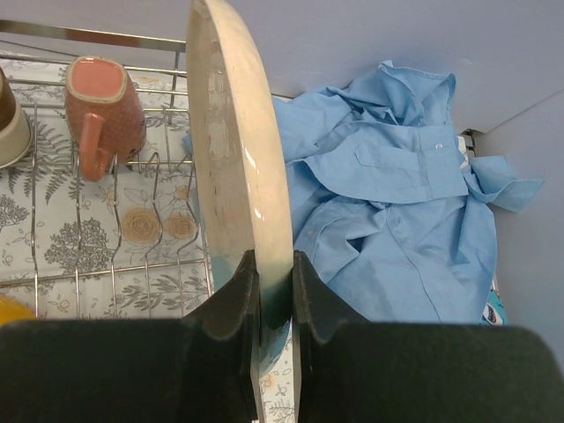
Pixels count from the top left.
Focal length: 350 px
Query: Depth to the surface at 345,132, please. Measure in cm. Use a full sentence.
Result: Relative to the camera, the surface at 345,132 sits at a depth of 46.3 cm.
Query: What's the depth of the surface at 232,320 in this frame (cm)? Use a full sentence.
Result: The surface at 232,320 is at a depth of 7.7 cm.
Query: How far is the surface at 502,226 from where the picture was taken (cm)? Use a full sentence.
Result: In this image, the depth of the surface at 502,226 is roughly 57.3 cm.
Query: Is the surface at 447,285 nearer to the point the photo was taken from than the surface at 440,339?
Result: no
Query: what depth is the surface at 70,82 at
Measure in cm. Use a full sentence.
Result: The surface at 70,82 appears at a camera distance of 26.3 cm.
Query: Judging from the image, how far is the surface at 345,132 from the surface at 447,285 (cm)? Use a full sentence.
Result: The surface at 345,132 and the surface at 447,285 are 23.0 cm apart.
